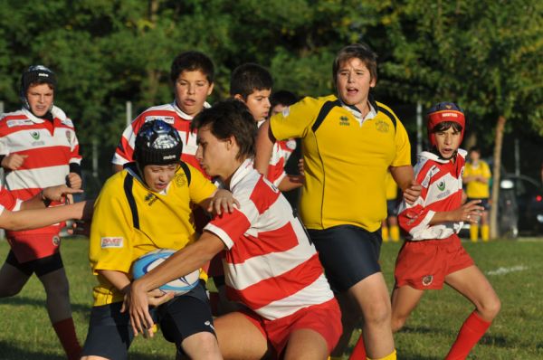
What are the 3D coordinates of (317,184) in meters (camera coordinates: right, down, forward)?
(0.28, 0.03, 12.73)

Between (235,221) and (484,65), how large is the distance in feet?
102

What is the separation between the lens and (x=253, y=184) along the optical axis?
34.5 feet

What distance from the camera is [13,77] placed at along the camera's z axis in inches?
2105

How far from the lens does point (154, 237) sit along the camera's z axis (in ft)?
35.6

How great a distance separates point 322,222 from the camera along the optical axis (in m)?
12.6

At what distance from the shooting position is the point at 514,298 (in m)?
23.0

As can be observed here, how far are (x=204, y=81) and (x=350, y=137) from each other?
5.88ft

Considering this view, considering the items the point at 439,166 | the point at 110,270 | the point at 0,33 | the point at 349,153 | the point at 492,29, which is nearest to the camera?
the point at 110,270

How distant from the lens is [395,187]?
41.4m

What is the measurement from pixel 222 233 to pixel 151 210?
2.55ft

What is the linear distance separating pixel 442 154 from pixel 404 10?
2871 centimetres

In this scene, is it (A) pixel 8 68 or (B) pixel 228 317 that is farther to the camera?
(A) pixel 8 68

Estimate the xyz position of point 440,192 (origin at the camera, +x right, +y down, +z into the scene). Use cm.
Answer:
(122, 9, 1534)

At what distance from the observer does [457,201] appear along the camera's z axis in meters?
15.5

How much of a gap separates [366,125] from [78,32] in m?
40.9

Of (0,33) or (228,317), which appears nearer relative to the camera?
(228,317)

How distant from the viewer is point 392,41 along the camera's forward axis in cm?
4425

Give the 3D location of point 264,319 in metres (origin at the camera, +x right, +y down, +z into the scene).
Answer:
(-0.04, 0.72, 10.94)

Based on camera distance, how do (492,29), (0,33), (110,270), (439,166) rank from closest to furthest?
(110,270)
(439,166)
(492,29)
(0,33)

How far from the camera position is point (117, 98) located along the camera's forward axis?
55.3 meters

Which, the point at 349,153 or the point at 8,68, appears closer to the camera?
the point at 349,153

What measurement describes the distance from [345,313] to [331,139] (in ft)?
4.69
